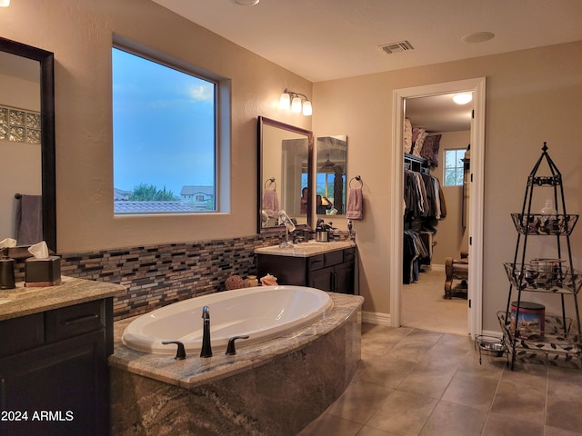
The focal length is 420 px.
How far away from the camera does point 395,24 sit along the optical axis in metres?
3.04

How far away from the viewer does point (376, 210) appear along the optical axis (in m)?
4.20

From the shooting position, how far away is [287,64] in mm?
3943

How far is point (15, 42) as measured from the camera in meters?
2.01

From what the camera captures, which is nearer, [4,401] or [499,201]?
[4,401]

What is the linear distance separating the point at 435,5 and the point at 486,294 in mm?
2420

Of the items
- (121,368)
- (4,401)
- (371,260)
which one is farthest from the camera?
(371,260)

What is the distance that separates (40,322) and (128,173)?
1.35 meters

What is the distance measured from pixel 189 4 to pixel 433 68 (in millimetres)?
2319

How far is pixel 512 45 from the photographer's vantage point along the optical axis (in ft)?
11.3

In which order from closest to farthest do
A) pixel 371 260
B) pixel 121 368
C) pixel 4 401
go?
1. pixel 4 401
2. pixel 121 368
3. pixel 371 260

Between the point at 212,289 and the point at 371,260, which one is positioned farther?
the point at 371,260

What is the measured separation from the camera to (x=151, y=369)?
178 cm

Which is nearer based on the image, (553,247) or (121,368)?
(121,368)

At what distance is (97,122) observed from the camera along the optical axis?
2396 mm

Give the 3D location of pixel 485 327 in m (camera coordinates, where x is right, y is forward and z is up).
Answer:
(1.73, 3.72, -0.98)

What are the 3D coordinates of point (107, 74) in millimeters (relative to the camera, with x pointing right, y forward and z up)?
(-1072, 2445, 844)

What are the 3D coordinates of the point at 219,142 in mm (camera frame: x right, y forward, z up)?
(-585, 3422, 622)

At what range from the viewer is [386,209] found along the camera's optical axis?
416 centimetres

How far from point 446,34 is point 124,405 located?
3270mm

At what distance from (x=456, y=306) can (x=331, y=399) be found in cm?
301

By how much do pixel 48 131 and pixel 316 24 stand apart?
195 cm

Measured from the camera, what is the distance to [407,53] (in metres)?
3.63
